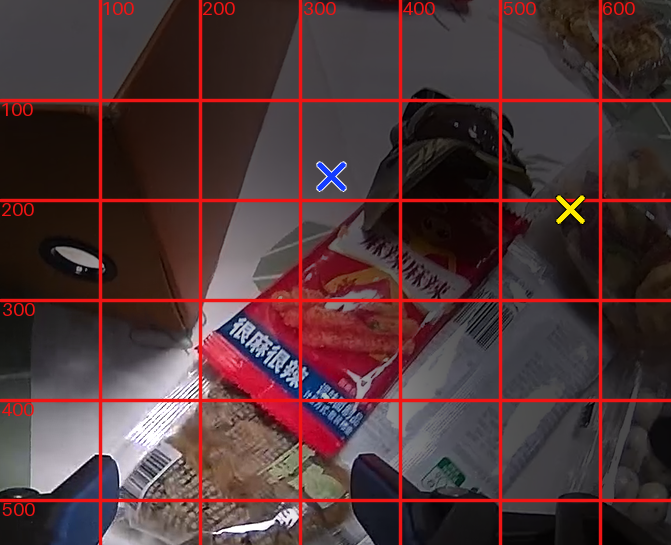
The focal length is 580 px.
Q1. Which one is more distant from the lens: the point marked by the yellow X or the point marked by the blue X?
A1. The point marked by the blue X

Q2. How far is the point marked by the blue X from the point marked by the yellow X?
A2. About 105mm

